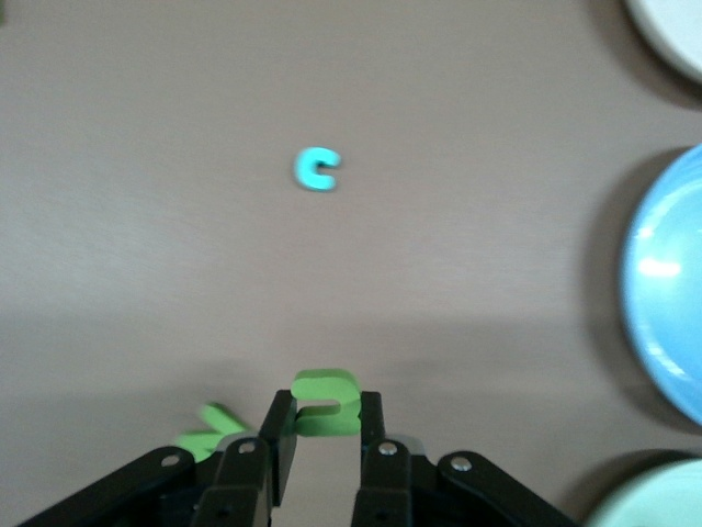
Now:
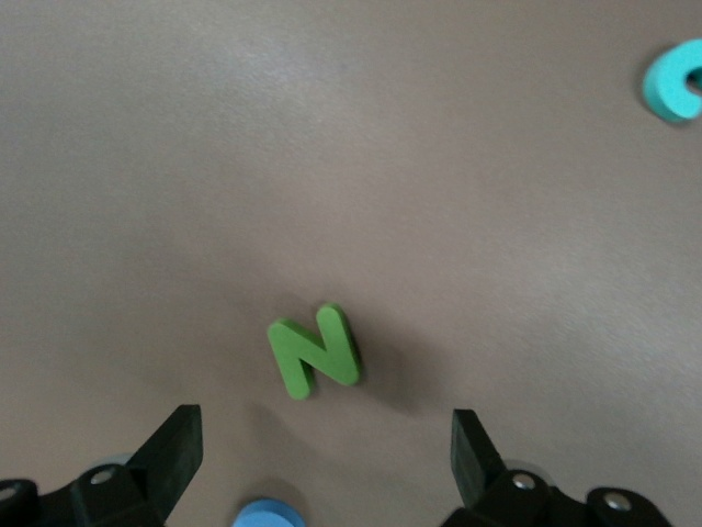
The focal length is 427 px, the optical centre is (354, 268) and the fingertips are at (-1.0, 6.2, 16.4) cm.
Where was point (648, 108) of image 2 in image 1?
[298, 185]
